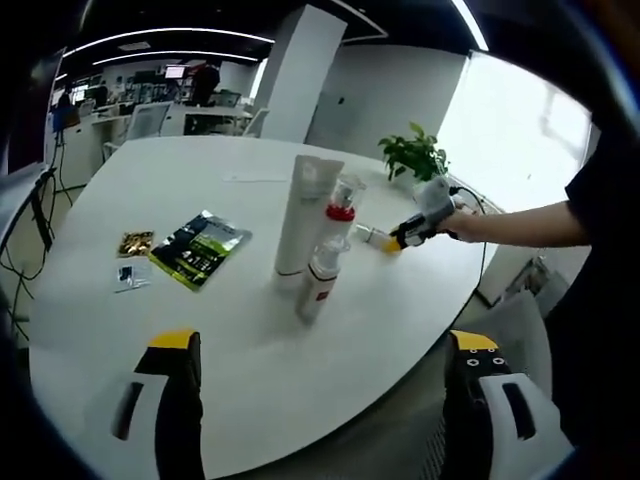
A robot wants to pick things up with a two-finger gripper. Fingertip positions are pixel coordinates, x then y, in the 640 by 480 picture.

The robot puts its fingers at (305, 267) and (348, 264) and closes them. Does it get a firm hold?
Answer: Yes

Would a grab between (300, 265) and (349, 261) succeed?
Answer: Yes

